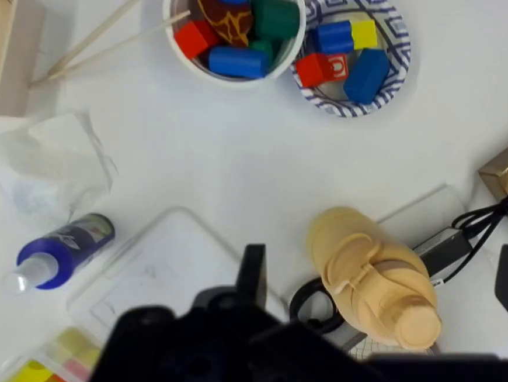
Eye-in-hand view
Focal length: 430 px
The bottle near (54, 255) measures 4.9 cm across.
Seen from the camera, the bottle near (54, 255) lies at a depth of 40.8 cm.
